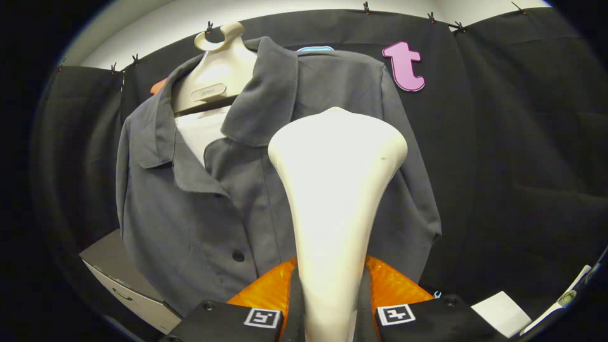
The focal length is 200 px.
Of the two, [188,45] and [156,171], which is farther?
[188,45]

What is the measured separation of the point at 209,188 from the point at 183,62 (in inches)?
39.96

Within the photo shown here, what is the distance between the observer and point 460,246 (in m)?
0.825

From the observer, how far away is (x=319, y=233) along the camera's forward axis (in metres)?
0.105

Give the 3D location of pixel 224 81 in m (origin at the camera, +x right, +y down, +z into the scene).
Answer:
(-0.097, -0.118, 0.204)

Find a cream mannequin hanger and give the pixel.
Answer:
(217, 74)

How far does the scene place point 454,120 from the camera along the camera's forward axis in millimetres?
746

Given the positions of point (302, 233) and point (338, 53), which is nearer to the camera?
point (302, 233)

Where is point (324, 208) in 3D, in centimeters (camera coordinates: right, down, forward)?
(1.1, 2.3, 10.7)

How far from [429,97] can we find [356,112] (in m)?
0.815

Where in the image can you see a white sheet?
[504,311]

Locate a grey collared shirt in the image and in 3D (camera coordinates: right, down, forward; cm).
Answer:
[223,202], at (-8.4, 3.7, 19.6)

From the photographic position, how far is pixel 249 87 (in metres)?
0.184

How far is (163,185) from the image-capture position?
0.206m

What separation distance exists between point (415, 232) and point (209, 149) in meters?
0.237

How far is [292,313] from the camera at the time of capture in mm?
70

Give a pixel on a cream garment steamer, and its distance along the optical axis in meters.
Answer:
[334,190], 0.108 meters

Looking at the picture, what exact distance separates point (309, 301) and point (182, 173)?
0.174 meters

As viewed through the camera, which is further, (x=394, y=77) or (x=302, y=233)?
(x=394, y=77)

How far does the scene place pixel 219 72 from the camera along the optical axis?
0.207 metres

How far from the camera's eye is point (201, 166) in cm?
19.5
